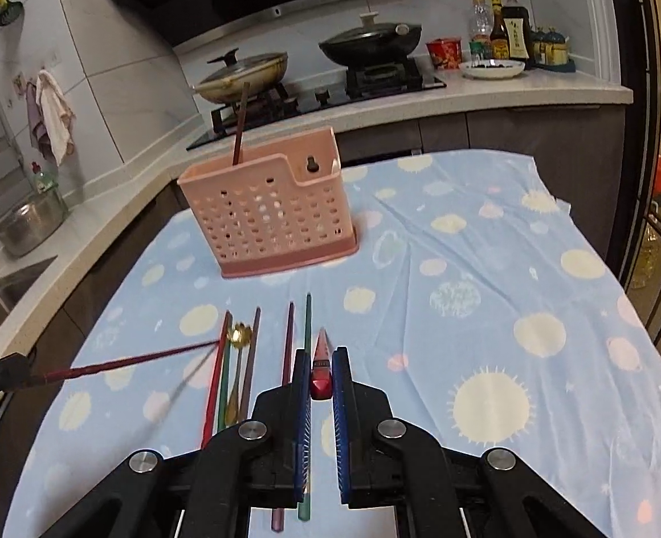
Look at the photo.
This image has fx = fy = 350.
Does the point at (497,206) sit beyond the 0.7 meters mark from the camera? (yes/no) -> No.
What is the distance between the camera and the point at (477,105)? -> Roughly 0.711 meters.
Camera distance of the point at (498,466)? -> Roughly 0.057 meters.
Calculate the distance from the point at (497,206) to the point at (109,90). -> Roughly 1.049 meters.
